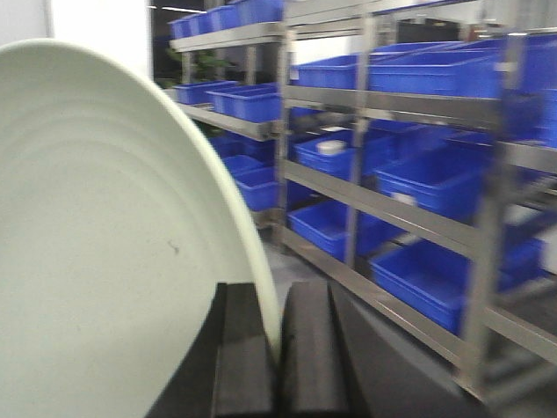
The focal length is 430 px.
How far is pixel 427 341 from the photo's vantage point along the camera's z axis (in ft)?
5.924

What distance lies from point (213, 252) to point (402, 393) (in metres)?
0.076

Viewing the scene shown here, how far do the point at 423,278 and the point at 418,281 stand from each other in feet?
0.158

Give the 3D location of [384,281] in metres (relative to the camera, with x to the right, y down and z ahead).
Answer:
(0.481, 0.328, 1.996)

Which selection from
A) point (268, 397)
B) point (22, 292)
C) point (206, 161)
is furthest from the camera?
point (22, 292)

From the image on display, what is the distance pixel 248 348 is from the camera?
0.086 meters

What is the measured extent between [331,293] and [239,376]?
0.034m

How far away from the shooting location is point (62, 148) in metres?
0.154

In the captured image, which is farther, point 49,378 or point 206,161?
point 49,378

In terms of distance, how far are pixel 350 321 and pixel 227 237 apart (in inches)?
1.86

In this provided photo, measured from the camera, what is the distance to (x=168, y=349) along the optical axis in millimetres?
147

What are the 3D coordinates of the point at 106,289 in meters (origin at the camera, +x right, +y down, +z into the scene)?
(-0.061, 0.029, 0.155)

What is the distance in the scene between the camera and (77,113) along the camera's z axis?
0.144 metres

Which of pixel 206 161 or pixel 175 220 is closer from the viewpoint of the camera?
pixel 206 161

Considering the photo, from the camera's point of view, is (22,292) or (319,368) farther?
(22,292)

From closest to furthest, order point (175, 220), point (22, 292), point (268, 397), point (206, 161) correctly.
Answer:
point (268, 397) → point (206, 161) → point (175, 220) → point (22, 292)

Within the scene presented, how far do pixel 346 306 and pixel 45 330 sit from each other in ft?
0.407

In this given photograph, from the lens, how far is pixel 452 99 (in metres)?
1.412

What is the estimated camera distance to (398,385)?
0.236 feet

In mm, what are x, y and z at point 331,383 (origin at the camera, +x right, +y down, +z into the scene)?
(10, 31, 80)

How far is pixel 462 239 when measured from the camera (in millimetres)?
1480

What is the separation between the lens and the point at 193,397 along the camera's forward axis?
0.072 meters

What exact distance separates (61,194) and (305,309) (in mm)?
107
